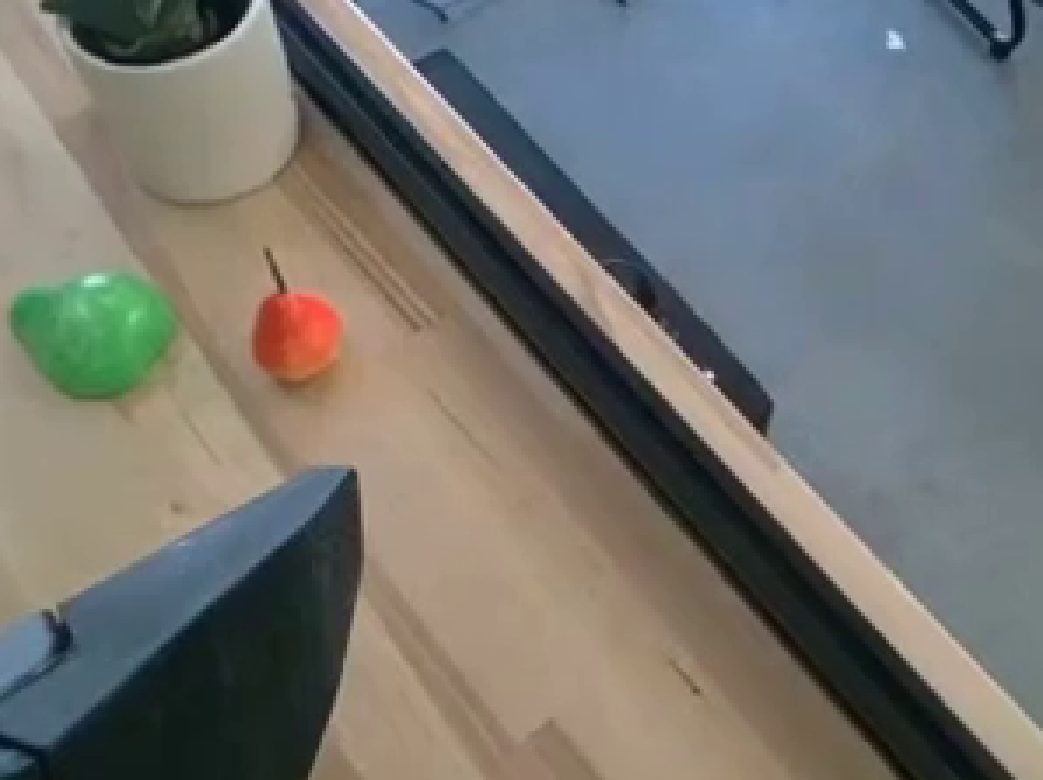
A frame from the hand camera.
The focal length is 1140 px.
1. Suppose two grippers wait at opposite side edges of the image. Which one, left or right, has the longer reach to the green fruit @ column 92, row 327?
right
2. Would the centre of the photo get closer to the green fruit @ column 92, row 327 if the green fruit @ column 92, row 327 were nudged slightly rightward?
yes
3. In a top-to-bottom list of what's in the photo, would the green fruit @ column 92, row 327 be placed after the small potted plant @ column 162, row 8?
yes
